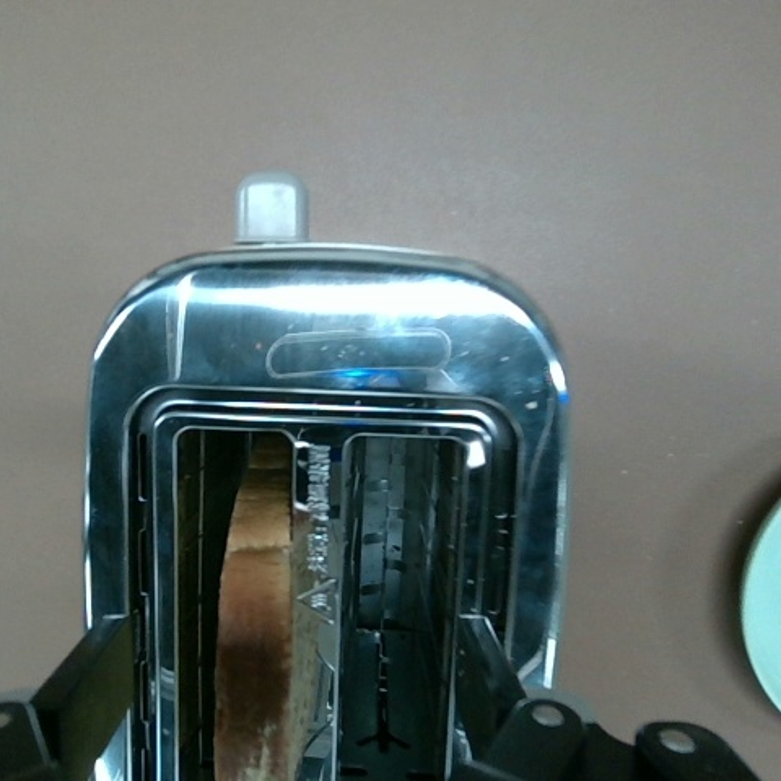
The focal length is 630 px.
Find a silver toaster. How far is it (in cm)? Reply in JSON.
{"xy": [405, 373], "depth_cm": 18.5}
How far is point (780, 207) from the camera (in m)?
0.345
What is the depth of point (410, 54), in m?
0.346
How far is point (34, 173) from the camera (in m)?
0.365
